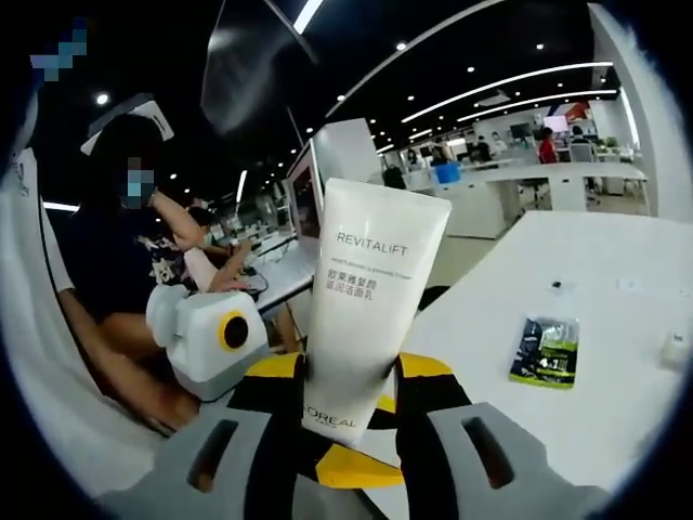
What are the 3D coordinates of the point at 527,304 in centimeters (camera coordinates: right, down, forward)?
(37.3, 10.3, 35.9)

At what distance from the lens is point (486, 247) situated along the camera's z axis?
2.31 metres

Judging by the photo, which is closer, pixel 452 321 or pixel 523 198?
pixel 452 321

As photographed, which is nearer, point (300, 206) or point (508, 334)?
point (508, 334)

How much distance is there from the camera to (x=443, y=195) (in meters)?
2.74

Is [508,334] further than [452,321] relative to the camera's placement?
No

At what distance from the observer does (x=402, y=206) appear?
72 millimetres

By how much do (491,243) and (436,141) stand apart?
3.66 meters

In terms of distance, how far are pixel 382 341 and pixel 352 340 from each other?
0.45 inches

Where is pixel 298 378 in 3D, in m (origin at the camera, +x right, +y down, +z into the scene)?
(-0.020, 0.049, 0.080)

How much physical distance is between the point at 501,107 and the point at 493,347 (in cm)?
632.6

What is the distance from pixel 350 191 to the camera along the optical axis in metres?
0.08

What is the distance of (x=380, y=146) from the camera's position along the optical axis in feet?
16.61

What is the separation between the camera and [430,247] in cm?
7.3

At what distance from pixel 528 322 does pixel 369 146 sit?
16.545 ft

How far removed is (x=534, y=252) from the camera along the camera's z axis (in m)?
0.51

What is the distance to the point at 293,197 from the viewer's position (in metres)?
0.64

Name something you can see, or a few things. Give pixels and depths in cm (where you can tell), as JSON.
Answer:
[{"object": "sachet", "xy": [545, 352]}, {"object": "white table", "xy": [618, 282]}, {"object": "person", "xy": [119, 250]}, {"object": "white Revitalift tube", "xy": [364, 315], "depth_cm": 8.0}]
